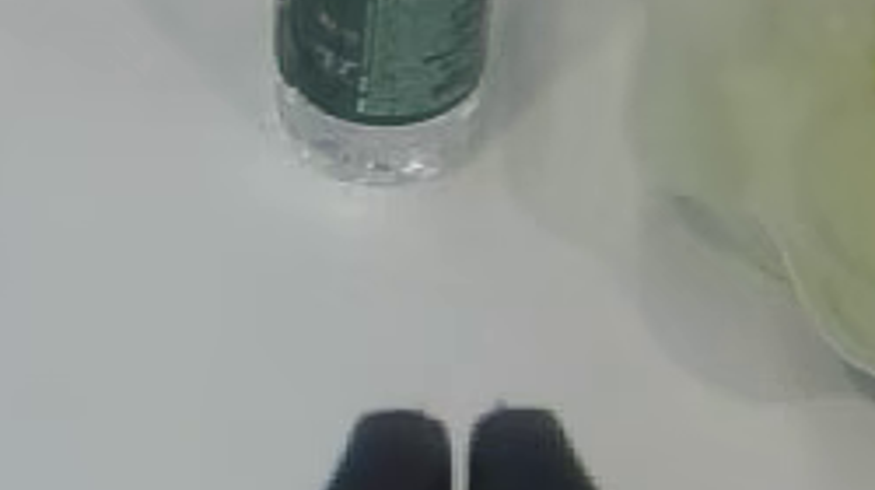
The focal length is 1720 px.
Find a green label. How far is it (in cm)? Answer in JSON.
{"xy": [379, 54], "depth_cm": 42.8}
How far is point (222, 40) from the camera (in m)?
0.508
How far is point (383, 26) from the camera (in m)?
0.421
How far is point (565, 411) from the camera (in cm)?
42.6
